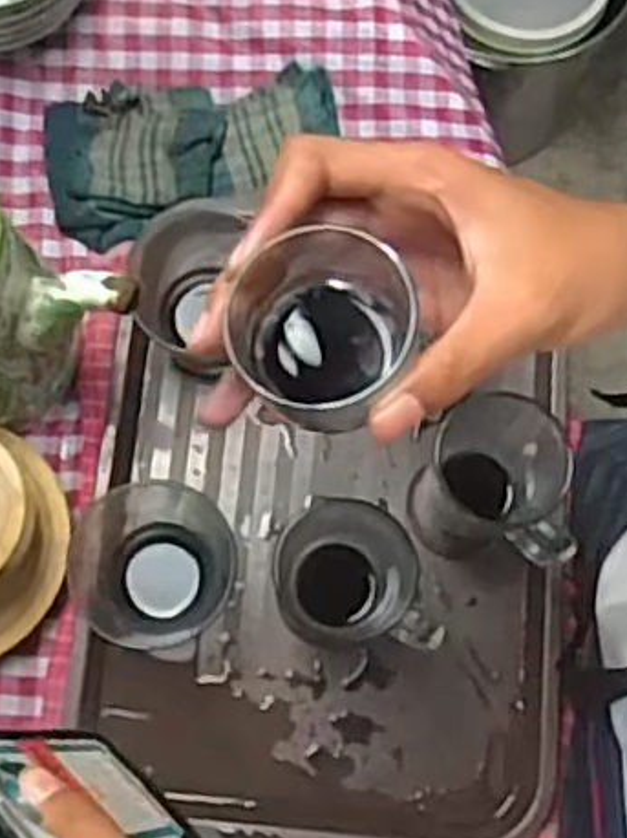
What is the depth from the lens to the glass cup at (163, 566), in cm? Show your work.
Opposite edges: (148, 481), (149, 652)
Real span across the view: about 10.5 cm
Apparent span = sqrt((149 - 148)^2 + (652 - 481)^2) = 171 px
Focal length: about 1070 px
Distance from the camera = focal length * real span / apparent span = 1070 * 10.5 / 171 = 65.7 cm
